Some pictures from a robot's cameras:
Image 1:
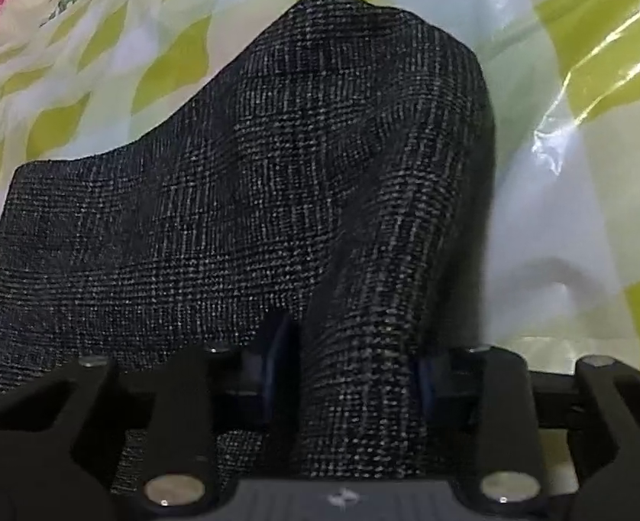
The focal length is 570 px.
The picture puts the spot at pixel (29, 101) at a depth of 15.6 inches.
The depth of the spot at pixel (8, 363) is 7.7 inches.
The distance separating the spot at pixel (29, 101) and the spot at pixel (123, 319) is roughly 11.7 inches.
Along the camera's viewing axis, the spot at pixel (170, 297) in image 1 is 7.1 inches out.
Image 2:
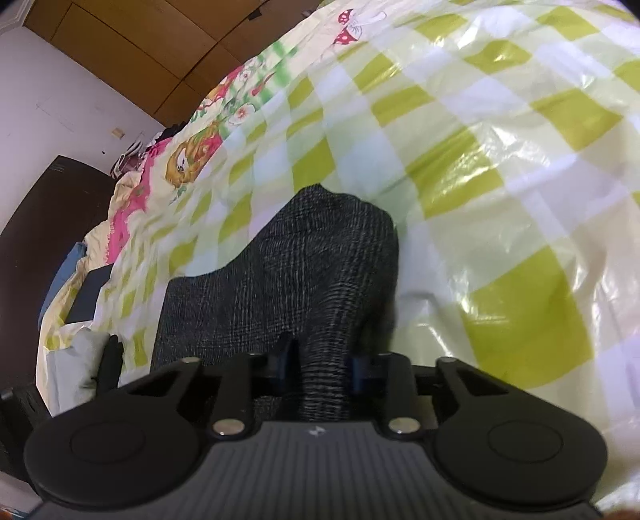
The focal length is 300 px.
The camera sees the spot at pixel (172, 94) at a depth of 70.2 inches.
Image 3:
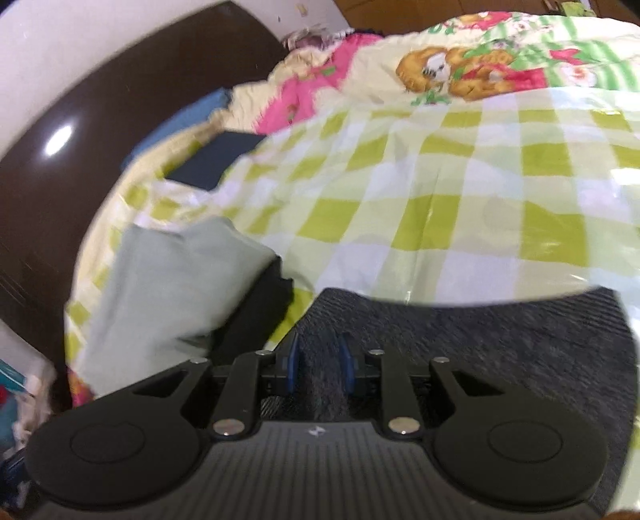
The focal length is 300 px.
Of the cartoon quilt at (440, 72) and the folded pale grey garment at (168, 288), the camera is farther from the cartoon quilt.
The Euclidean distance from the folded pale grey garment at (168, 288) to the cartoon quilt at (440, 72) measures 22.1 inches.
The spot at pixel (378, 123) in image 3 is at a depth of 14.5 inches.
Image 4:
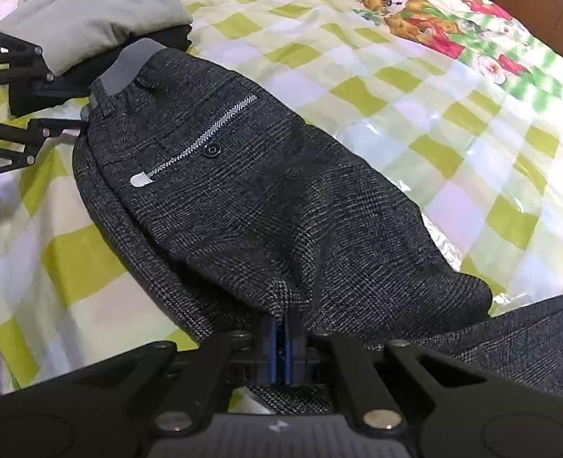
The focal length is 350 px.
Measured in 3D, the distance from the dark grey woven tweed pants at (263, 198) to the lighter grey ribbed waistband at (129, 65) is 7.8 inches.
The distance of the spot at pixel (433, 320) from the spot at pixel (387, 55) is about 16.5 inches.
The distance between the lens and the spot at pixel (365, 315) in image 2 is 5.0 inches.
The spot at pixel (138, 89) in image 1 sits 12.3 inches from the camera.
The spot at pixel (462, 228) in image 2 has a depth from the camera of 6.0 inches.
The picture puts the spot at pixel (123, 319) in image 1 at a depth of 7.4 inches.
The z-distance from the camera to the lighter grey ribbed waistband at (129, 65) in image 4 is 11.6 inches.
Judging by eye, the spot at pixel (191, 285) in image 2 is 8.8 inches from the camera.
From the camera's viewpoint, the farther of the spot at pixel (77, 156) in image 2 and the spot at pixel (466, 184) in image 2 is the spot at pixel (77, 156) in image 2.
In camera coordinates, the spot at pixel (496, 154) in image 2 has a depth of 5.9 inches.
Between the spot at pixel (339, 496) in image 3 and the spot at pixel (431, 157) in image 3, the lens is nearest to the spot at pixel (339, 496) in image 3.
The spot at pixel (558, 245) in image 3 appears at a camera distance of 6.1 inches.
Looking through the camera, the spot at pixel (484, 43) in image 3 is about 18.7 inches away.
